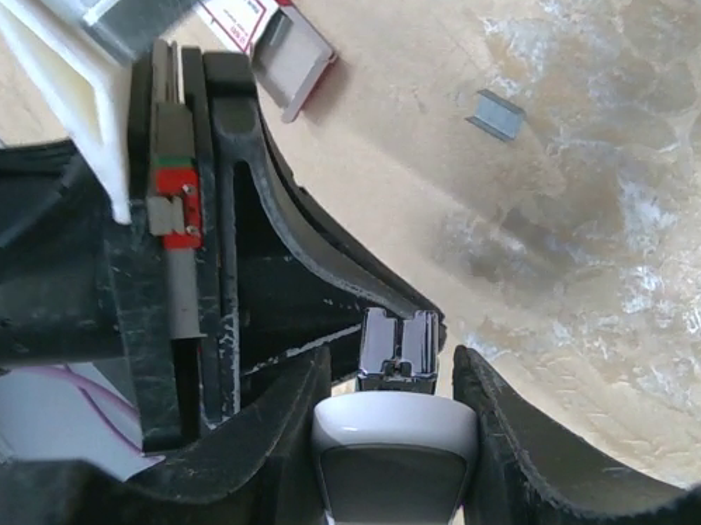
(1) How much distance separates the camera from the point at (30, 341)? No need to be exact.
Solution: 15 centimeters
(2) i need the depth for the point at (562, 54)
No need to be exact.
Solution: 22 centimeters
(3) Can you tell how far the point at (156, 369) is from the camera? No need to be exact.
Solution: 15 centimeters
(4) If you measured from the camera, would the point at (207, 456) or the point at (172, 368) be closer?
Solution: the point at (207, 456)
(5) Give the depth of the point at (401, 211) relative to the camera. No need to be exact.
Solution: 29 centimeters
(6) Need depth of the point at (18, 14) from the camera. No need to be exact.
Solution: 11 centimeters
(7) Any idea how far the point at (172, 368) is from the point at (18, 14)? No need to be exact.
Solution: 8 centimeters
